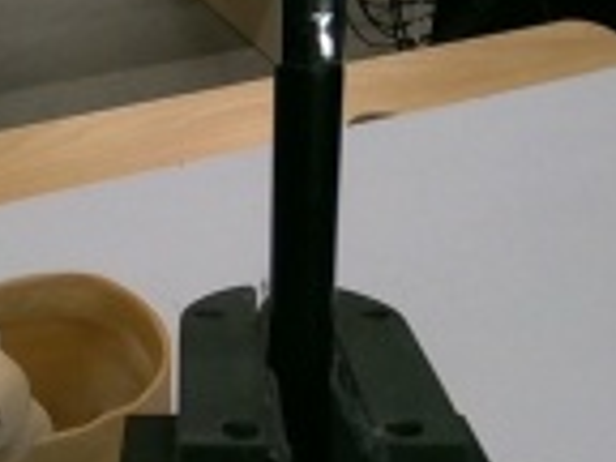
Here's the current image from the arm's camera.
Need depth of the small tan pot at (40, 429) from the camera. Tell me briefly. In this image, the depth of the small tan pot at (40, 429) is roughly 0.228 meters.
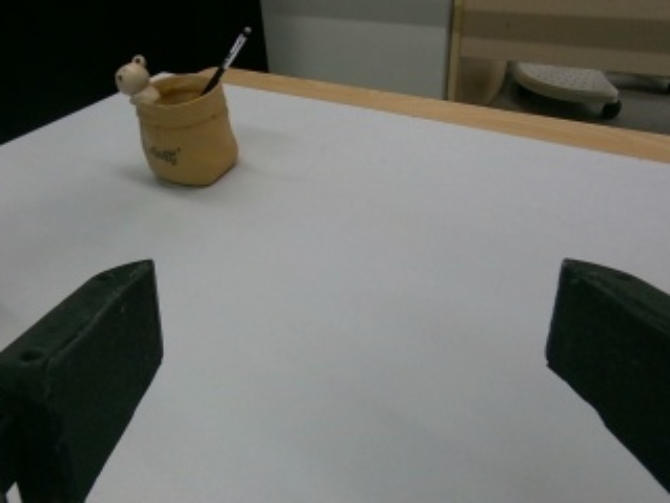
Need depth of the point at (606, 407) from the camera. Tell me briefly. In this image, the depth of the point at (606, 407) is roughly 0.085 meters.
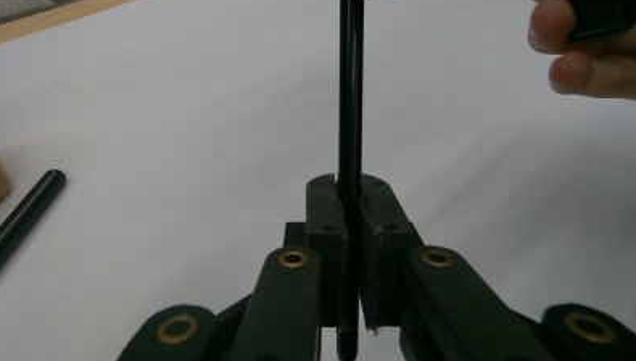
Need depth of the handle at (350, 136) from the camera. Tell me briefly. In this image, the depth of the handle at (350, 136) is roughly 0.091 meters.
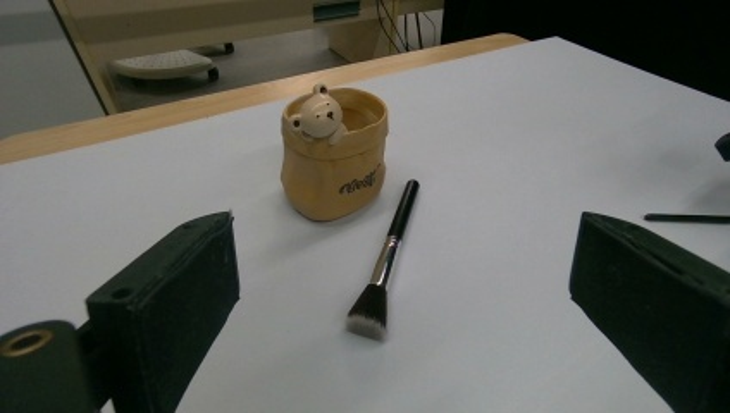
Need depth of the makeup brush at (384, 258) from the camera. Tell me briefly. In this image, the depth of the makeup brush at (384, 258) is roughly 0.258 meters.
